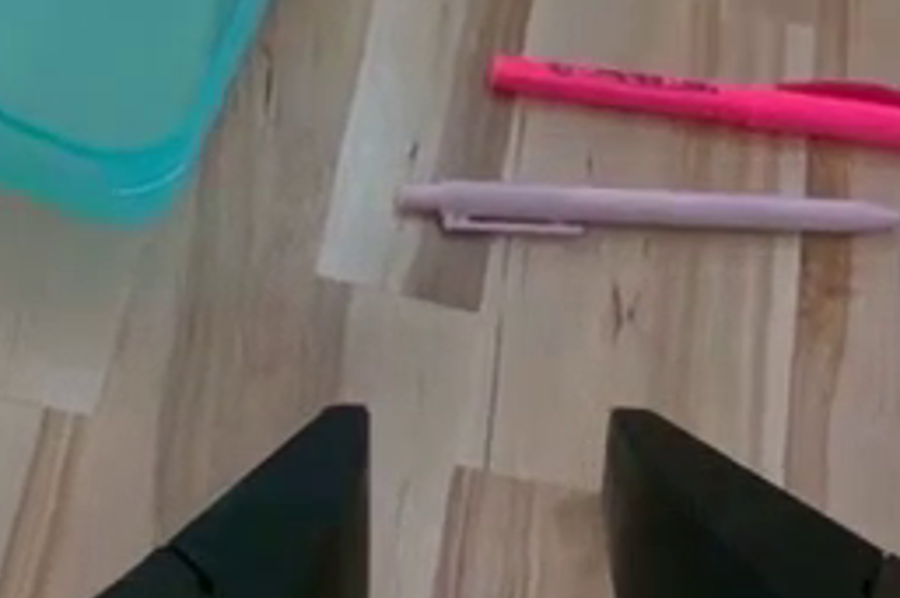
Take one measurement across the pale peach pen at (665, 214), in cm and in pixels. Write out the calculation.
Real size ≈ 14.3 cm
Edge pixels: (400, 204), (897, 223)
Size in pixels = √((897 − 400)² + (223 − 204)²) = 497 px
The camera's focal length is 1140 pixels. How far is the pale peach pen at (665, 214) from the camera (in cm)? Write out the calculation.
Depth = focal length × real size / size in pixels = 1140 × 14.3 / 497 = 32.8 cm
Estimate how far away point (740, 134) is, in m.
0.327
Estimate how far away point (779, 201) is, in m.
0.316
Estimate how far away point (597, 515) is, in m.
0.289
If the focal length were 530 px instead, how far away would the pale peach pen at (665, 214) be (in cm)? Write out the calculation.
Depth = focal length × real size / size in pixels = 530 × 14.3 / 497 = 15.2 cm
